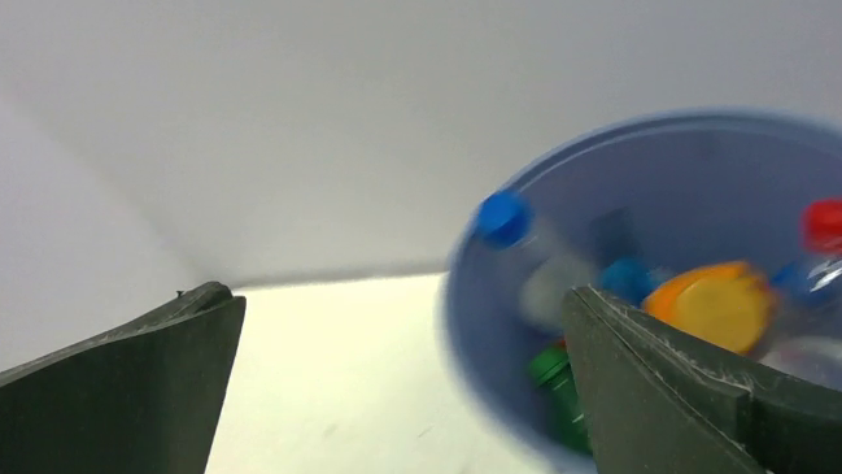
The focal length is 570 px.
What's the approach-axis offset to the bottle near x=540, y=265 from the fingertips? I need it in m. 0.128 metres
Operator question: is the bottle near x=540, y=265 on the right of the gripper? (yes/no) yes
